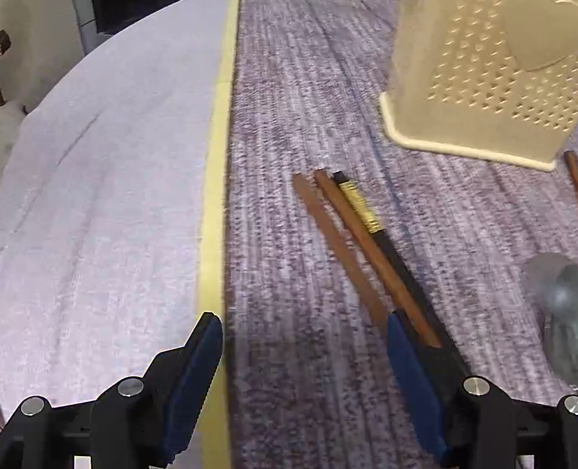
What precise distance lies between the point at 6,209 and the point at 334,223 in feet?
0.62

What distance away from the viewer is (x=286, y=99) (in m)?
0.23

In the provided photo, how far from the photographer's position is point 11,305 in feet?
0.42

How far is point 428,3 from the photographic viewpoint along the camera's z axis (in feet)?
0.44

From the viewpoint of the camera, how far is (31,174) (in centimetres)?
18.1

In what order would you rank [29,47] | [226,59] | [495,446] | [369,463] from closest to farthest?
[495,446], [369,463], [226,59], [29,47]

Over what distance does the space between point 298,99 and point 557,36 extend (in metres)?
0.17

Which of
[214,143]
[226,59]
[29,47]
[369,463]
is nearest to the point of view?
[369,463]

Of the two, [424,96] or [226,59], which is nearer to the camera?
[424,96]

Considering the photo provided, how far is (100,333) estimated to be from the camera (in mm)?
128

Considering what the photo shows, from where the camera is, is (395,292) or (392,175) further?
(392,175)

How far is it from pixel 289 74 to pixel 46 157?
0.606 ft

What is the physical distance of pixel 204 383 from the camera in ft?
0.30

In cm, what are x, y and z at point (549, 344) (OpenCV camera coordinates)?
(11.6, 5.1, 12.4)

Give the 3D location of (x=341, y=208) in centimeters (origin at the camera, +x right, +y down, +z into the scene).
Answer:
(2.5, -1.2, 16.9)

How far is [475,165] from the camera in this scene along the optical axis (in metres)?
0.20

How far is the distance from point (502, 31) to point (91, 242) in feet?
0.75

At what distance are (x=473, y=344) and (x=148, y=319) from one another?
0.440 ft

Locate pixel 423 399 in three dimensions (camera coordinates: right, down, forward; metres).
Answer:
(0.032, 0.040, 0.074)

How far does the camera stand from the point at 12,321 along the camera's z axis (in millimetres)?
125

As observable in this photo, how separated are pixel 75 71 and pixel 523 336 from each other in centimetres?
38.1

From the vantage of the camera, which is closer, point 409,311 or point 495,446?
point 495,446

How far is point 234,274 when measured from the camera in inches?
5.84
